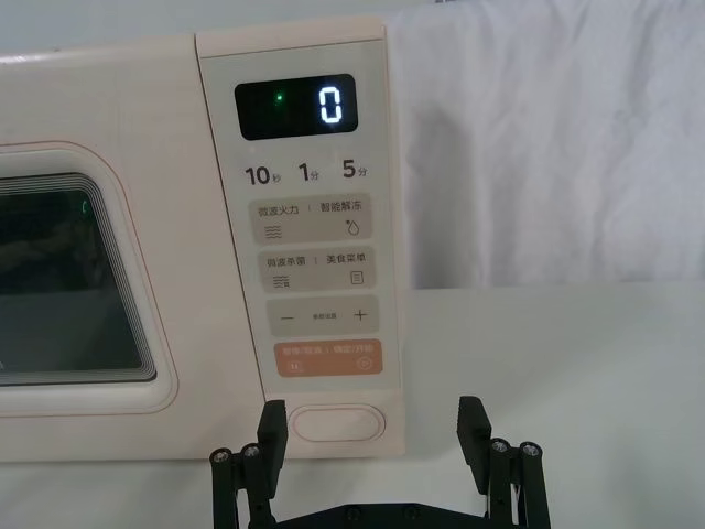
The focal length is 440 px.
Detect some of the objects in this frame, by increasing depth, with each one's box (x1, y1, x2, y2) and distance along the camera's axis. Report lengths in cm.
1. pink microwave oven: [0, 18, 404, 461], 21.4 cm
2. white curtain: [390, 0, 705, 288], 50.0 cm

